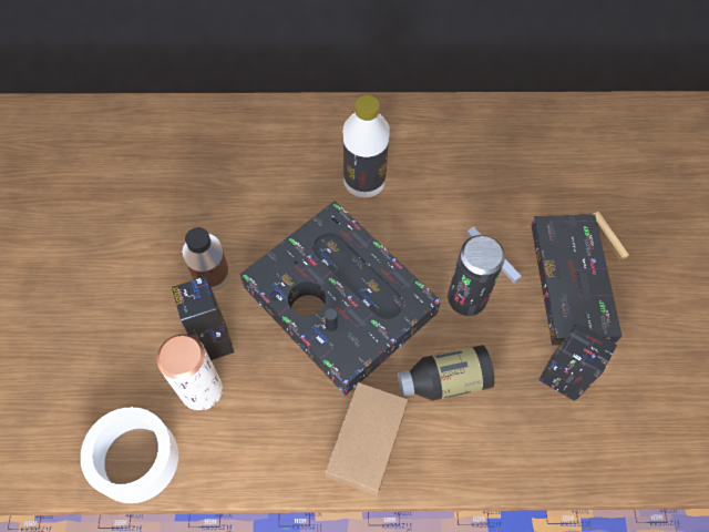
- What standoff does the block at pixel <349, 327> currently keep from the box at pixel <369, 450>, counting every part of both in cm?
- 0.5 cm
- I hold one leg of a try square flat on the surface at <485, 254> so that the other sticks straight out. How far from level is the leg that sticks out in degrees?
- 90 degrees
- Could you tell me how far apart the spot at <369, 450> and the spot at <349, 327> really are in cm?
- 15.4 cm
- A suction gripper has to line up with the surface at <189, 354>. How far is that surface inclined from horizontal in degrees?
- 0 degrees
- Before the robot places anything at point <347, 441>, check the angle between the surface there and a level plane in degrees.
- 0 degrees
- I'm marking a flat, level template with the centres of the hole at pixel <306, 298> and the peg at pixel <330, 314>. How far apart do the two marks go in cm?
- 4.9 cm
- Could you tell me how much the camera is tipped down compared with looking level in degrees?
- 64 degrees
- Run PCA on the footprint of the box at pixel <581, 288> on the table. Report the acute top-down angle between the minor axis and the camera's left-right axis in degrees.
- 3 degrees
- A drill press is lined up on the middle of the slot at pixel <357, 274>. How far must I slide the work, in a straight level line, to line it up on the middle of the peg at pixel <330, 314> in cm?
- 7.9 cm
